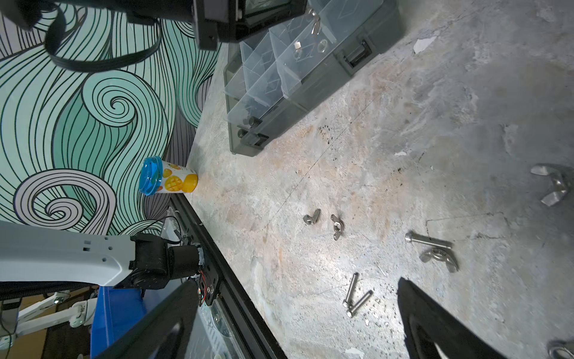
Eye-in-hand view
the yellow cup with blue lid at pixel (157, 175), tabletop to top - 5 inches
